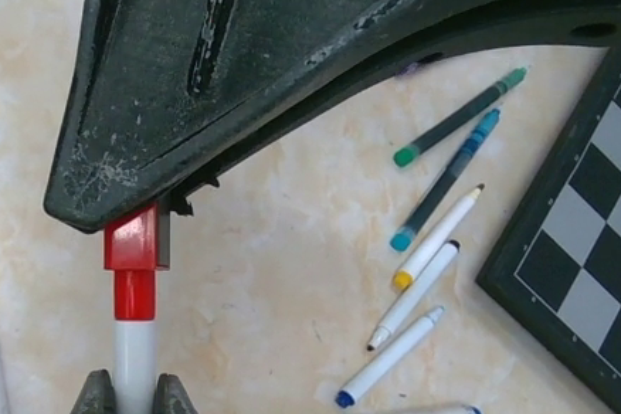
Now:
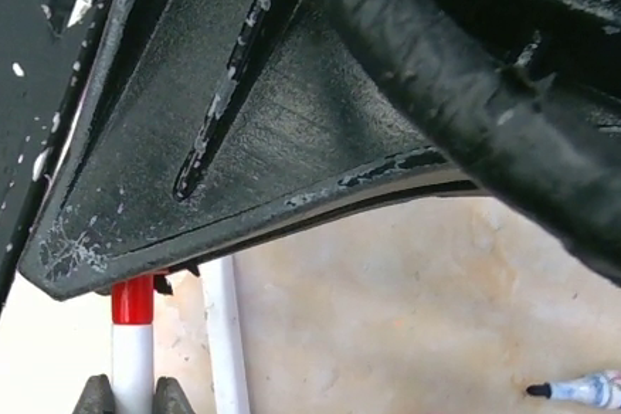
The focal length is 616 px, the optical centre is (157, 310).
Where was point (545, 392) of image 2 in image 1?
out of view
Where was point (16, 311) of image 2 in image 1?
out of view
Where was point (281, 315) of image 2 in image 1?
[45, 402]
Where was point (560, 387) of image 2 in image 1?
out of view
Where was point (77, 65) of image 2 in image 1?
out of view
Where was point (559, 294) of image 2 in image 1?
[259, 371]
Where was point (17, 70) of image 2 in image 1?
out of view
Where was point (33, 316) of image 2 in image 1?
out of view
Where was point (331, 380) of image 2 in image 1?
out of view
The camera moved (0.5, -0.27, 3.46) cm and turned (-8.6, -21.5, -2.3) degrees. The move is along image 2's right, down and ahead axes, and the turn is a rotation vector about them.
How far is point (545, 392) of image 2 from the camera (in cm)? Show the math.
In image 1: out of view, so can't triangulate
Depth ≈ 23.2 cm
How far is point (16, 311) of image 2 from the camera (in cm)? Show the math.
In image 1: out of view, so can't triangulate
Depth ≈ 25.7 cm
